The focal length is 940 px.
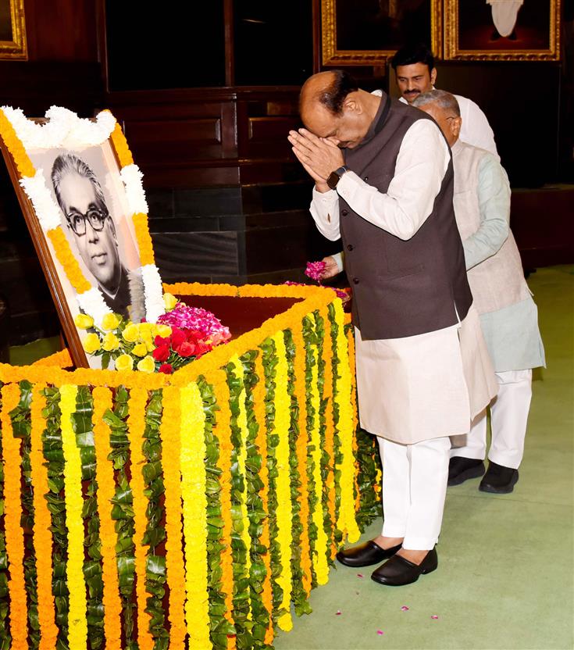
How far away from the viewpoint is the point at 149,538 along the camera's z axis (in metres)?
2.16

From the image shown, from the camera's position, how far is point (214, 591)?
2.21 meters

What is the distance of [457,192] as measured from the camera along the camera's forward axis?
10.9 ft

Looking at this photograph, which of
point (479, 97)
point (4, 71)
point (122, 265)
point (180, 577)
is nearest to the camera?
point (180, 577)

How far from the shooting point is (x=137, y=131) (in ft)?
23.9

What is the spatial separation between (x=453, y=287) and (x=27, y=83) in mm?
4688

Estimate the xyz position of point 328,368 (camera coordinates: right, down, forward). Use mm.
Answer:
(130, 136, 2963)

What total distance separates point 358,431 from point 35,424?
1356mm

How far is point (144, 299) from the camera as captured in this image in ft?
8.44

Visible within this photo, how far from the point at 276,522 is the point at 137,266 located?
0.80 m

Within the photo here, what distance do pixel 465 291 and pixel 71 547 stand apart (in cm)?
135

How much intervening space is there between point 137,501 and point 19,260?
4.62 m

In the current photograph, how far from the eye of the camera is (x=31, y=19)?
21.7 feet

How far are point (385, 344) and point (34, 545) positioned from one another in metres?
1.11

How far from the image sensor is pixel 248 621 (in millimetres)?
2346

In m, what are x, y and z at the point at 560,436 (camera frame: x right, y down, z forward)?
(1.24, 0.51, 4.29)

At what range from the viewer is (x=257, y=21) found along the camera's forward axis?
23.8 feet

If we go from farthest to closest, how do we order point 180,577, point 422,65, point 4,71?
point 4,71 > point 422,65 > point 180,577

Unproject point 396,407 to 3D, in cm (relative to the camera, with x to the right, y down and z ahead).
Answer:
(32, 24, 278)

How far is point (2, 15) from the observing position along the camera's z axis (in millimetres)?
6398

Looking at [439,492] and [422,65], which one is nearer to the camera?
[439,492]

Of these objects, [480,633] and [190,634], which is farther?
[480,633]

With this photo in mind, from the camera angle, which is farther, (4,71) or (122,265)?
(4,71)
